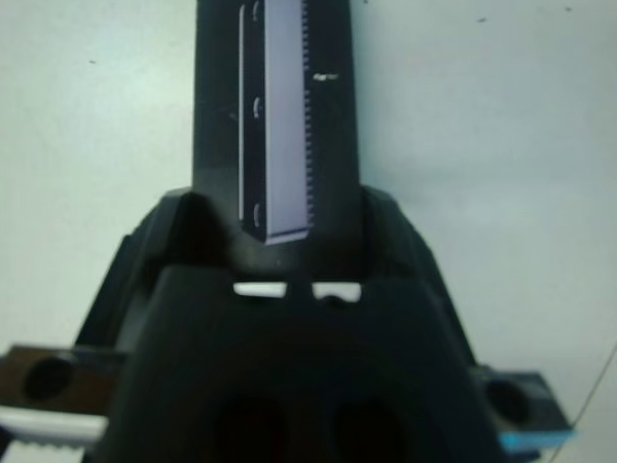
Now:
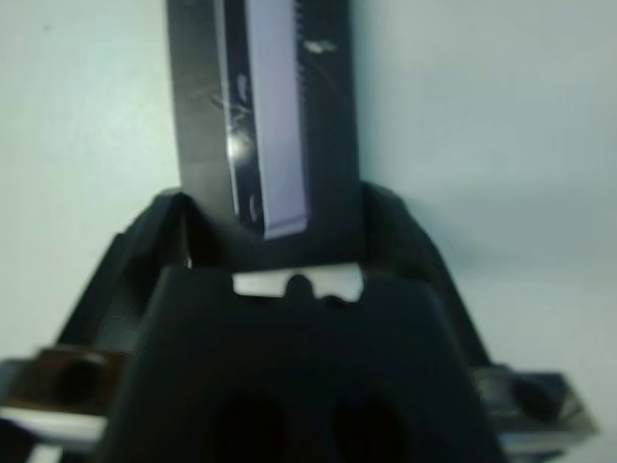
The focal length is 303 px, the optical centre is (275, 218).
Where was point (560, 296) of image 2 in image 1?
[498, 305]
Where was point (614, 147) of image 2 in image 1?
[546, 201]
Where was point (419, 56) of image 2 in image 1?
[402, 130]
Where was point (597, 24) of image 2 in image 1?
[545, 107]
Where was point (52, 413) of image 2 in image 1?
on the gripper
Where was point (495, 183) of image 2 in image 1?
[453, 224]
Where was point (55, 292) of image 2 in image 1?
hidden
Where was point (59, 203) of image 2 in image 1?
[122, 227]
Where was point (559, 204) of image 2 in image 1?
[500, 241]
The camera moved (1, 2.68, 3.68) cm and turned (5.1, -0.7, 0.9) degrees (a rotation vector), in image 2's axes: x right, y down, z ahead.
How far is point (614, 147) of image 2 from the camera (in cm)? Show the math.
In image 1: (546, 201)
Lens distortion: too large to triangulate
Estimated depth ≈ 9.9 cm
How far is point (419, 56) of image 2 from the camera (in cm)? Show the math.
In image 1: (402, 130)
Lens distortion: small
Without the rotation = (402, 130) rotated by (-5.1, 0.7, -0.9) degrees = (402, 156)
Disparity in y = 156 - 56 = 100 px
Pixels from centre = 156 - 218 = -62 px
Depth = (focal length * move down - pixels from centre * move ahead) / disparity = (303 * 2.68 - (-62) * 3.68) / 100 = (812.04 - (-228.16)) / 100 = 1040.2 / 100 = 10.4 cm
